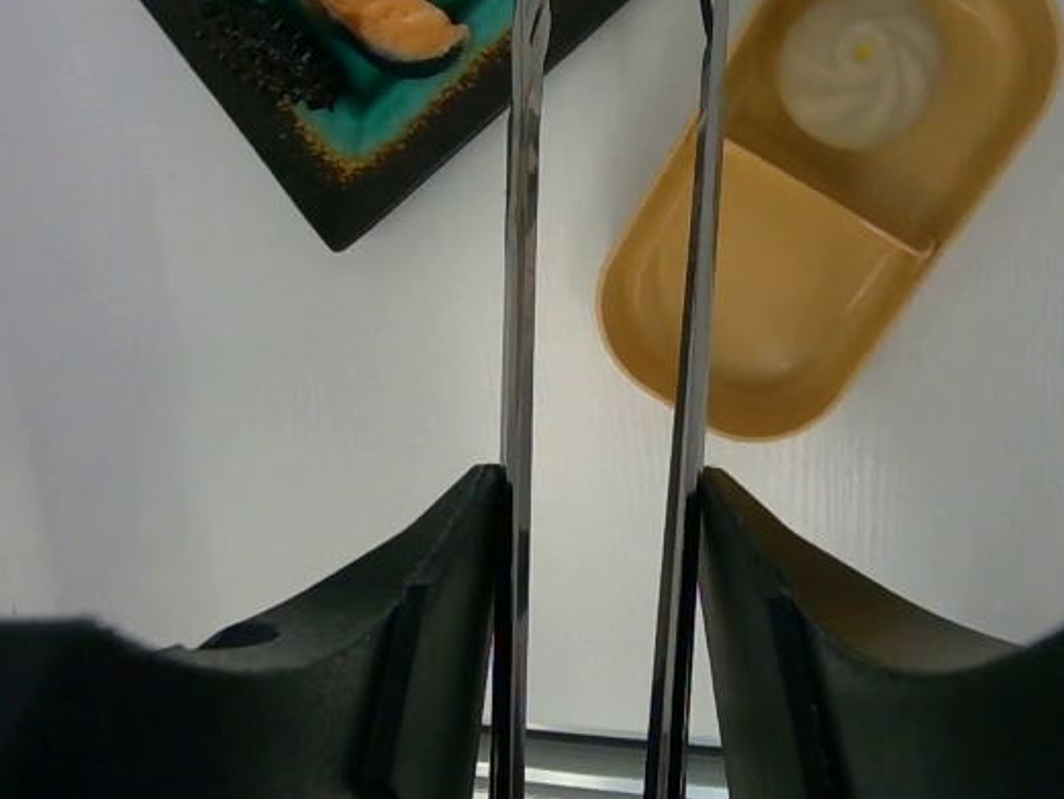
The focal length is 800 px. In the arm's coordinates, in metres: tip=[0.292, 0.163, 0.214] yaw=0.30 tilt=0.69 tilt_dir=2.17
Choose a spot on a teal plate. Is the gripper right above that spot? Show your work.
Teal plate: pixel (350, 160)
Going straight down, the gripper lands at: (718, 326)
Gap right in the image ≈ -0.158 m
Gap up in the image ≈ 0.071 m
Image right, in the arm's axes = (cos(yaw), sin(yaw)) = (cos(0.30), sin(0.30)) = (0.955, 0.296)
Image up, in the arm's axes = (-sin(yaw), cos(yaw)) = (-0.296, 0.955)
Move = gap right × image right + gap up × image up = -0.158 × (0.955, 0.296) + 0.071 × (-0.296, 0.955) = (-0.172, 0.021) m
Target = tip + move = (0.292, 0.163) + (-0.172, 0.021) = (0.120, 0.184) m
Length of the move = √((-0.172)² + 0.021²) = 0.173 m
Lined up (within 0.02 m)? 0.173 ≥ 0.02, so no
